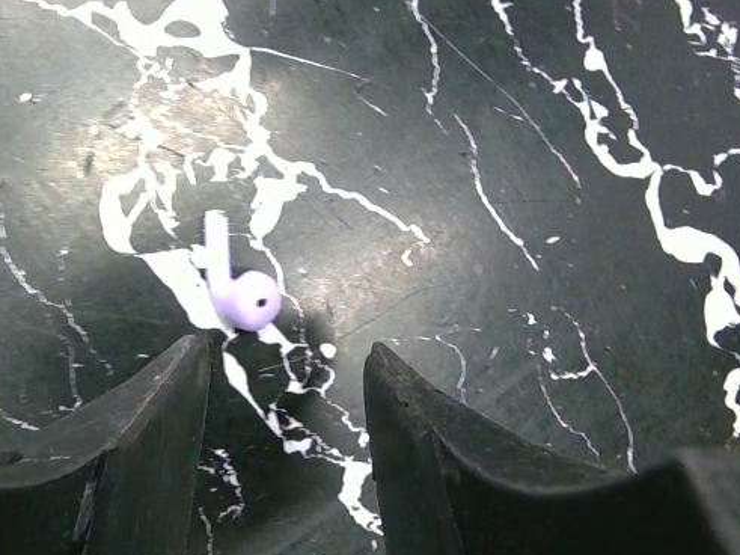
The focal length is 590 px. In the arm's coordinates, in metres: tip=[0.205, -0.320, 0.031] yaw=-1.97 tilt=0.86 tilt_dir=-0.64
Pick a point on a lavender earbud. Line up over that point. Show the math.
Lavender earbud: pixel (246, 300)
Going straight down, the gripper lands at: (269, 344)
Error right in the picture ≈ -0.008 m
Error up in the picture ≈ 0.013 m
Picture right, in the arm's axes = (cos(yaw), sin(yaw)) = (cos(-1.97), sin(-1.97)) = (-0.389, -0.921)
Picture up, in the arm's axes = (-sin(yaw), cos(yaw)) = (0.921, -0.389)
Move = error right × picture right + error up × picture up = -0.008 × (-0.389, -0.921) + 0.013 × (0.921, -0.389) = (0.015, 0.002) m
Goal = tip + move = (0.205, -0.320) + (0.015, 0.002) = (0.220, -0.318) m
Length of the move = √(0.015² + 0.002²) = 0.015 m
Already lined up (within 0.02 m)? 0.015 < 0.02, so yes
